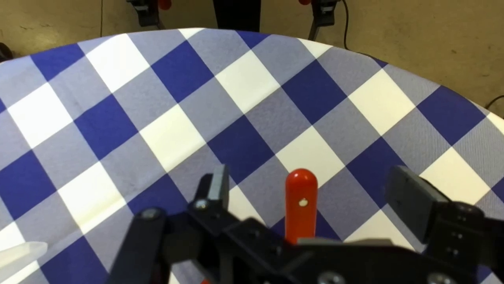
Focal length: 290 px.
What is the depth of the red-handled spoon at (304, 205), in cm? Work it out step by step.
Real size ≈ 1.7 cm
Edges: (285, 205), (316, 206)
Apparent size = √((316 − 285)² + (206 − 205)²) = 31 px
Distance from the camera = focal length × real size ÷ apparent size = 290 × 1.7 ÷ 31 = 15.9 cm
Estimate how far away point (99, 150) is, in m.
0.246
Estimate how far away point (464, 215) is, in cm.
11.0
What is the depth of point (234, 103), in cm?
25.1
